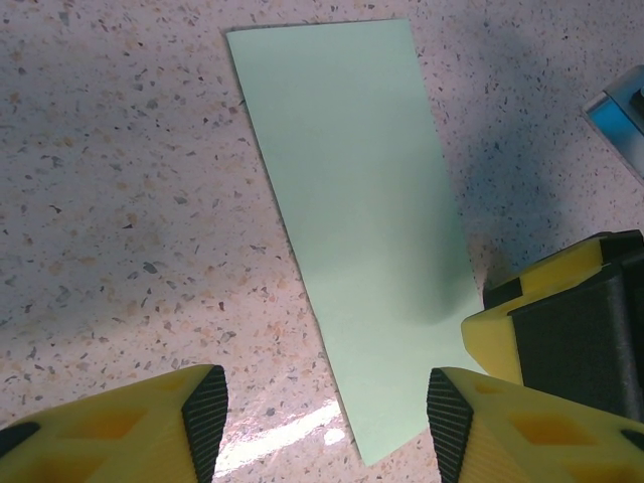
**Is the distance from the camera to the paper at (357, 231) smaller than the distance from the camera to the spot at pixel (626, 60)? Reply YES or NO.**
YES

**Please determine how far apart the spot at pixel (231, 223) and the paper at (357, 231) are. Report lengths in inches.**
Approximately 2.2 in

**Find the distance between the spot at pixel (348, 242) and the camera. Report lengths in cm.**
Approximately 17.5 cm

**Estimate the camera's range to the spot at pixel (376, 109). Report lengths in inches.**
Approximately 7.2 in

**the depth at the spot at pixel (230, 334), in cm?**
Approximately 15.1 cm

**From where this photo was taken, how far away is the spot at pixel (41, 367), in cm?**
Approximately 12.3 cm

